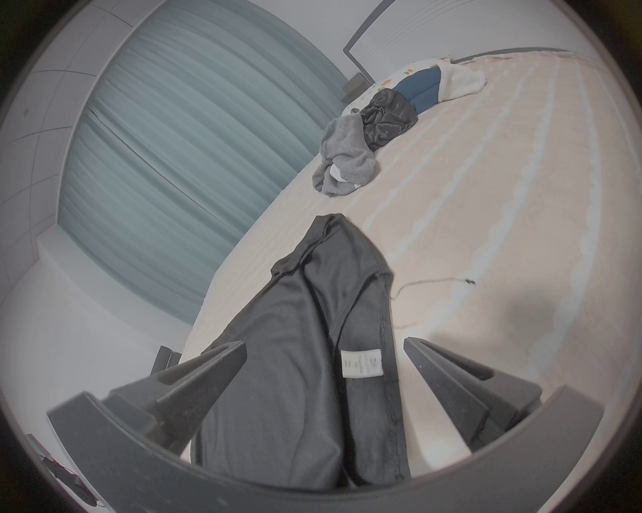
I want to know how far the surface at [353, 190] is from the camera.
about 33.0 centimetres

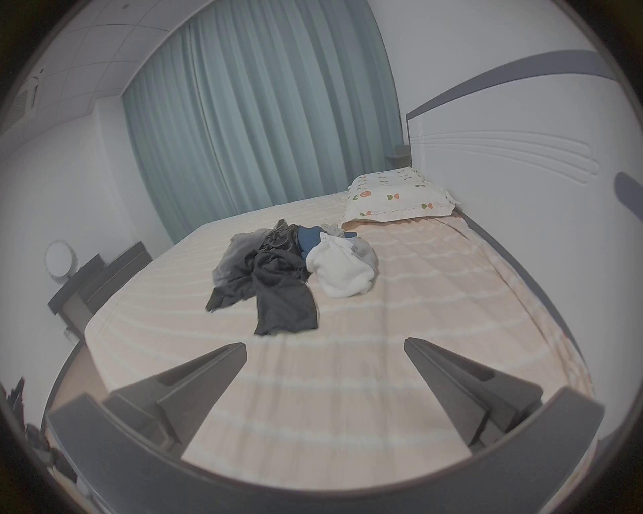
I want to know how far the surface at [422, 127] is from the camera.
about 66.8 centimetres

